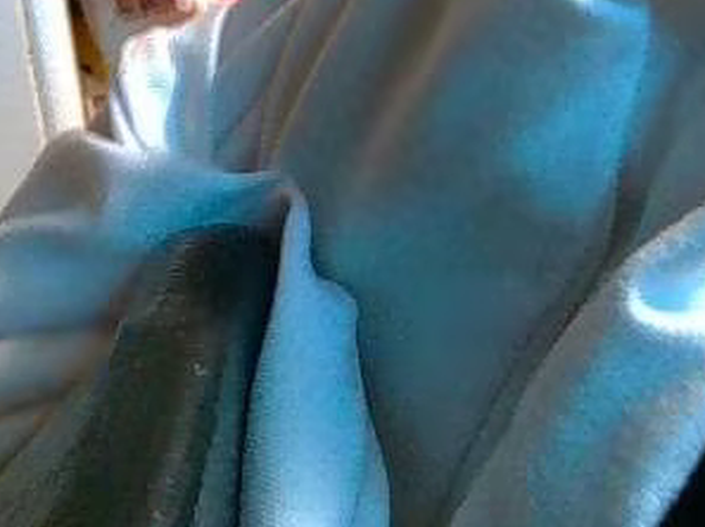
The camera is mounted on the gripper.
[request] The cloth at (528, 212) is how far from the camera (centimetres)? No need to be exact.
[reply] Roughly 8 centimetres from the viewpoint.
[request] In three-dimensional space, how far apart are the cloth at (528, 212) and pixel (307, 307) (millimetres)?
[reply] Around 21 millimetres, point to point.
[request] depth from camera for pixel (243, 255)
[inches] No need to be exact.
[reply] That's 4 inches.
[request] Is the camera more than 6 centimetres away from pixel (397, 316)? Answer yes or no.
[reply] yes
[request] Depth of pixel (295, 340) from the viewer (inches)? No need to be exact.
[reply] Its depth is about 3 inches.
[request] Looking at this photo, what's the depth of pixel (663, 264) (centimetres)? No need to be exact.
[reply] Looks like 6 centimetres.
